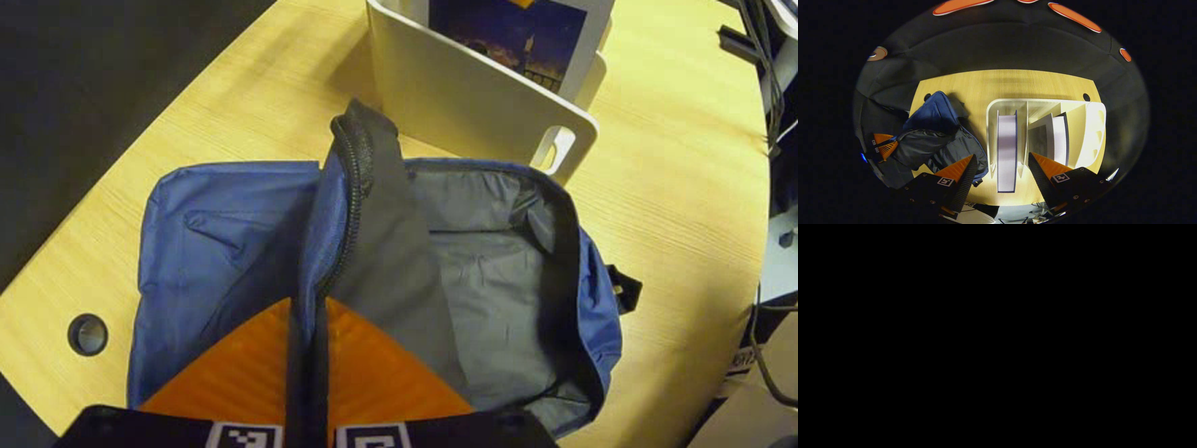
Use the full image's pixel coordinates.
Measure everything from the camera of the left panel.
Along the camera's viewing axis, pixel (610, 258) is 41.7 centimetres out.
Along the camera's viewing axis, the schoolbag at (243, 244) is 32.4 centimetres out.
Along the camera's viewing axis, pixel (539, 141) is 37.6 centimetres out.
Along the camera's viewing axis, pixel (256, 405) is 8.7 centimetres out.
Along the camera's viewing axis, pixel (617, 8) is 55.2 centimetres out.
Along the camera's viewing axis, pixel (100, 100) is 33.4 centimetres out.
